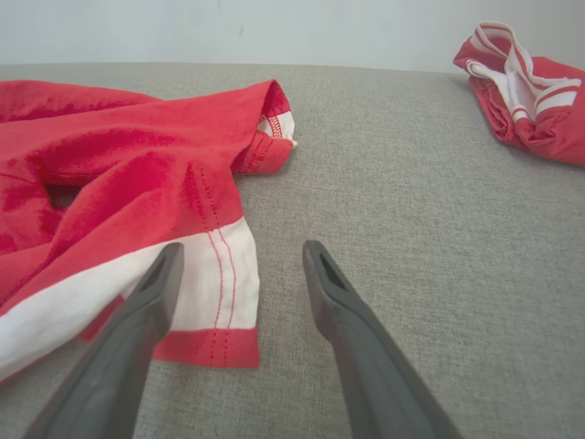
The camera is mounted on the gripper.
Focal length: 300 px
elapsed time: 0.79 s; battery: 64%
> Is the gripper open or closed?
It's open.
> Which one is more distant from the lens: the spot at (273, 153) or the spot at (364, 327)?
The spot at (273, 153)
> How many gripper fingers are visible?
Two.
> Would you say the spot at (278, 234) is behind the spot at (525, 197), depth-wise, from the camera's view?
No
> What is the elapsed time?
0.79 s
> In this picture, how far from the camera is the spot at (549, 322)?
0.138 metres
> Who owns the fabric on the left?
Can't tell from the photo.
> How much distance separates the camera from the garment located at (47, 201)?
0.134 metres
